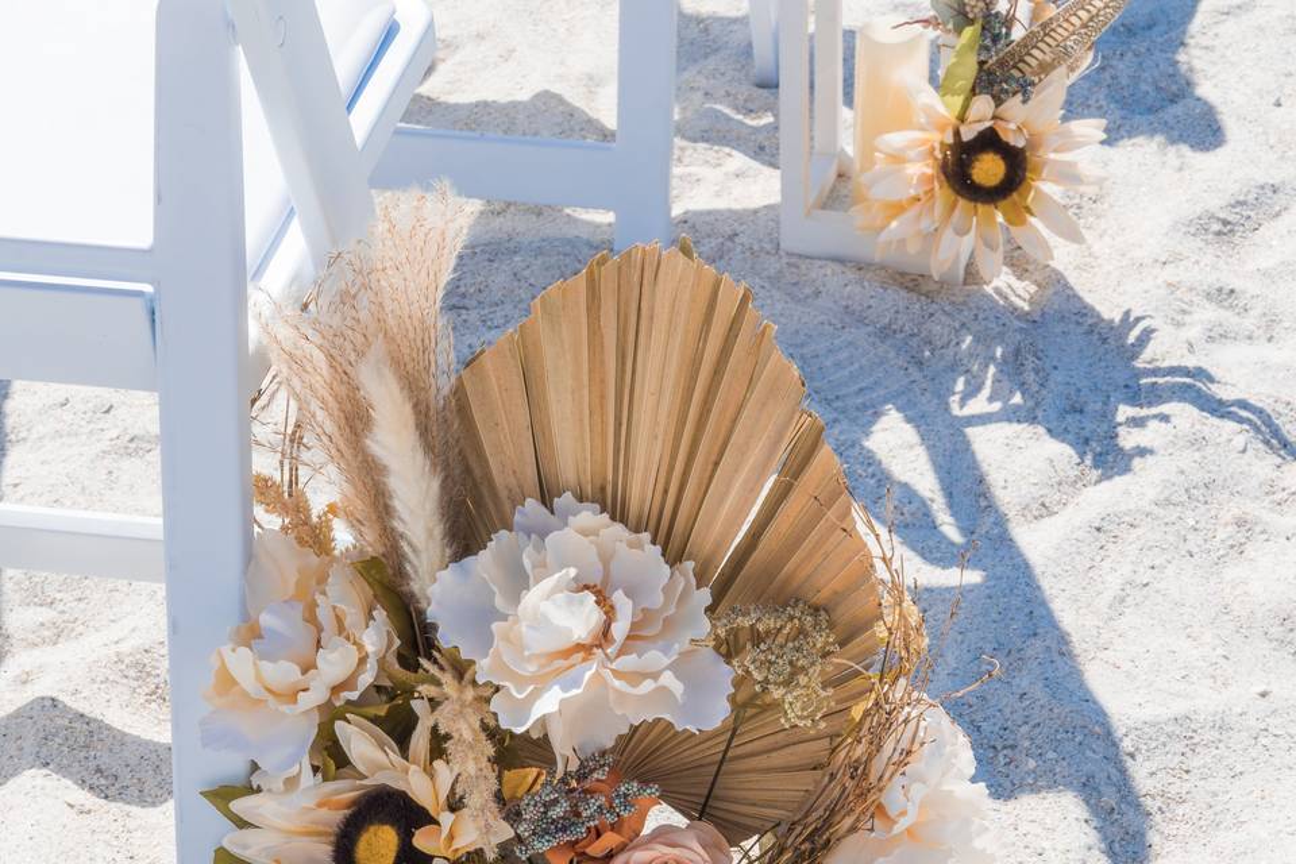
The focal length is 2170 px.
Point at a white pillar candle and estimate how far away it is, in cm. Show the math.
Position in the image: (886, 81)
Endpoints: (864, 170), (898, 19)
Size in the image = sqrt((898 - 864)**2 + (170 - 19)**2) = 155 px
Actual size ~ 12.2 cm
Depth = focal length * actual size / size in the image = 2170 * 12.2 / 155 = 170.8 cm
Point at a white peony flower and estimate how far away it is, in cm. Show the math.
Position in the image: (582, 628)
Endpoints: (450, 566), (728, 704)
Size in the image = sqrt((728 - 450)**2 + (704 - 566)**2) = 310 px
Actual size ~ 12.7 cm
Depth = focal length * actual size / size in the image = 2170 * 12.7 / 310 = 88.9 cm
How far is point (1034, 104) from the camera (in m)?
1.58
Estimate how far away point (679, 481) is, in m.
0.92
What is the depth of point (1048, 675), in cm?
135.3
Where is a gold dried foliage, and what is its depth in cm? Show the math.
Position in the image: (689, 481)
Endpoints: (583, 270), (814, 785)
Size in the image = sqrt((814 - 583)**2 + (785 - 270)**2) = 564 px
Actual size ~ 23.8 cm
Depth = focal length * actual size / size in the image = 2170 * 23.8 / 564 = 91.6 cm
